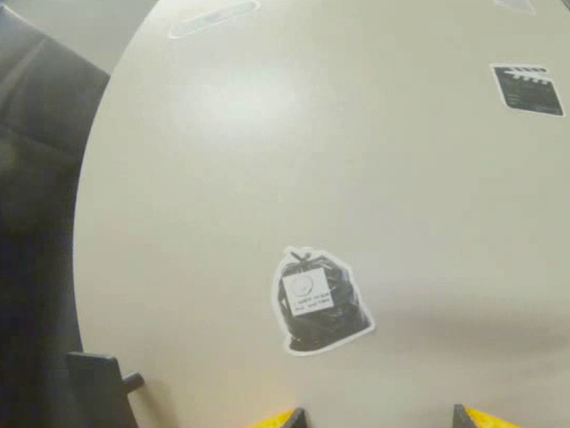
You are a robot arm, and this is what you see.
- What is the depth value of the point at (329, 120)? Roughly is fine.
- about 177 millimetres
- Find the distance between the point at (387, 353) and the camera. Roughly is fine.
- about 141 millimetres
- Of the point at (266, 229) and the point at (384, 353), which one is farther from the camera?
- the point at (266, 229)
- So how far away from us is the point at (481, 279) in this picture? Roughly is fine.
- about 141 millimetres
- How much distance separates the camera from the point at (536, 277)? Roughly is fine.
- about 135 millimetres
